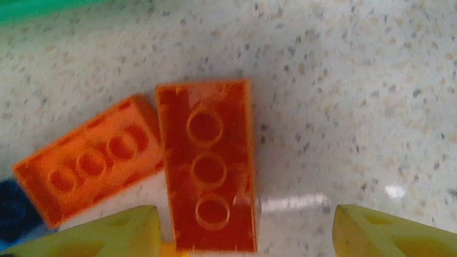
1. Please work out how wide the dark orange brick is. Measure in millimeters.
Approx. 31 millimetres
2. Along its longest axis, how long is the dark orange brick? Measure in millimeters.
Approx. 63 millimetres
